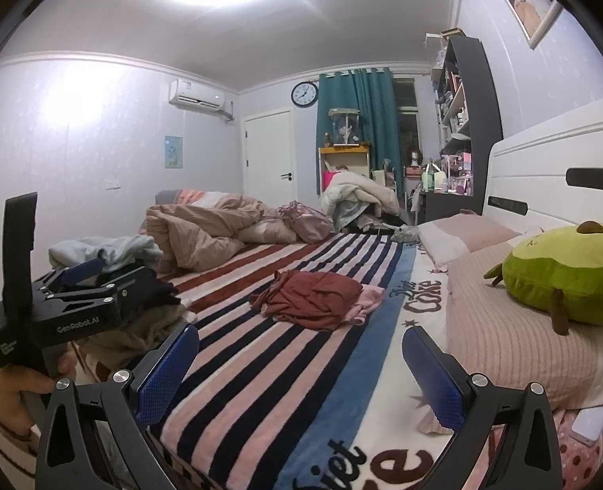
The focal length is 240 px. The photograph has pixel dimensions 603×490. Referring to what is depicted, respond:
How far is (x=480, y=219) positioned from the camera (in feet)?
3.286

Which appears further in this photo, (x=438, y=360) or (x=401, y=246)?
(x=401, y=246)

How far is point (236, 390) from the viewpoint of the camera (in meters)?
0.332

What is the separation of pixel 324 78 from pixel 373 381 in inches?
141.66

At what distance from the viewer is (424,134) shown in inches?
103.08

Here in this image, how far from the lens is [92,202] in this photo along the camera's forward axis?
65.41 inches

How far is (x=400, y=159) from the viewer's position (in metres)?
2.718

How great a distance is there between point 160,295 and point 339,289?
0.413 meters

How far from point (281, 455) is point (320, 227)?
115.4 cm

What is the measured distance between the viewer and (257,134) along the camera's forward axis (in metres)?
3.550

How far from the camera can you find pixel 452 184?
1.541 m

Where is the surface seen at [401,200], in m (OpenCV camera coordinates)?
(1.233, -0.555, 2.784)

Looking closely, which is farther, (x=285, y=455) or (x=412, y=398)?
(x=412, y=398)

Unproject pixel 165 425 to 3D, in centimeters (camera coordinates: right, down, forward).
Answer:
(-20.3, 26.6, 24.3)

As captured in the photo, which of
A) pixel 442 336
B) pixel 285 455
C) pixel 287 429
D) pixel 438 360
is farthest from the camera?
pixel 442 336

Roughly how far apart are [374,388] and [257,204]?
1.212 metres

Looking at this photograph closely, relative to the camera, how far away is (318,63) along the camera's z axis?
267.0cm

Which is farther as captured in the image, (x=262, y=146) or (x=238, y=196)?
(x=262, y=146)

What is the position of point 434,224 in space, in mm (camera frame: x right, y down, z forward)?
(754, -123, 1235)

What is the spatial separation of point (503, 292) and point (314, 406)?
1.589 feet

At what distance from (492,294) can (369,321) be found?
310 mm

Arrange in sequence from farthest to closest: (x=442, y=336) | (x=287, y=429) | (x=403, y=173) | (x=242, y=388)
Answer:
(x=403, y=173), (x=442, y=336), (x=242, y=388), (x=287, y=429)

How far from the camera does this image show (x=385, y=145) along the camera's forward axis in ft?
8.983
